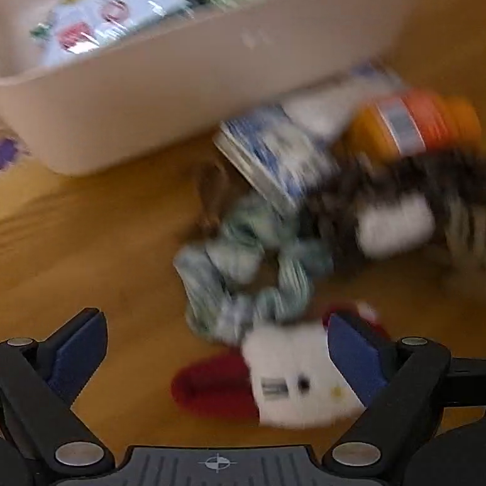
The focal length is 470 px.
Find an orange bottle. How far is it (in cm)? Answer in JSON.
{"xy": [417, 121], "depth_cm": 23.3}
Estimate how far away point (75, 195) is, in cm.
27.0
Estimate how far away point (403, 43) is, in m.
0.31
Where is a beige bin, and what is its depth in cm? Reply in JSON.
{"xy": [193, 70], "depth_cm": 21.3}
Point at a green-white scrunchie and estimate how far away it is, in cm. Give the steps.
Pixel: (211, 269)
Edge pixels: (189, 325), (297, 236)
Apparent span = sqrt((297 - 189)^2 + (325 - 236)^2) = 140 px
True span: about 7.2 cm
Distance = focal length * true span / apparent span = 470 * 7.2 / 140 = 24.2 cm
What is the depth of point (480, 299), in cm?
23.9
